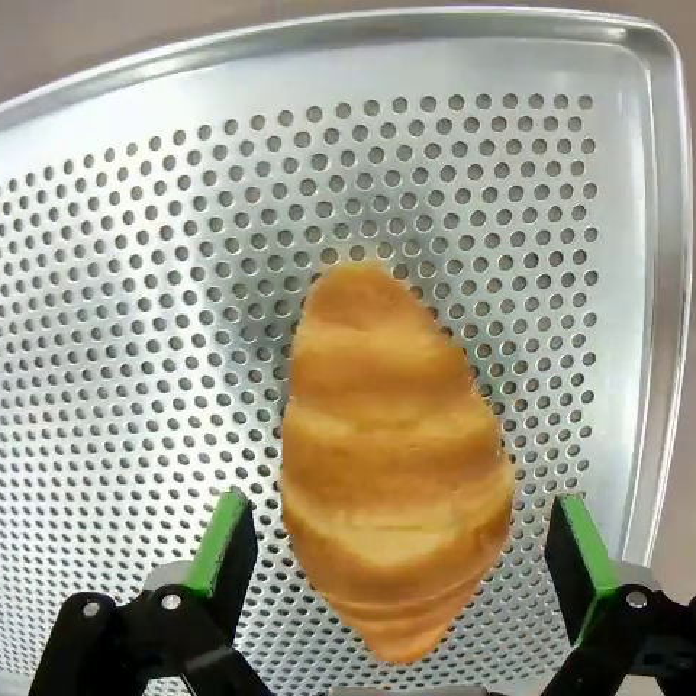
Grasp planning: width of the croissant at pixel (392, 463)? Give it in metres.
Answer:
0.064 metres
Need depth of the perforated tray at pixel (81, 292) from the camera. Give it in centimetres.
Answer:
14.8 centimetres
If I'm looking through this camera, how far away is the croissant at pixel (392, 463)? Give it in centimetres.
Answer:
12.6 centimetres
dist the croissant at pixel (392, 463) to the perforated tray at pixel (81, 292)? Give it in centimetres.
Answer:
11.4 centimetres
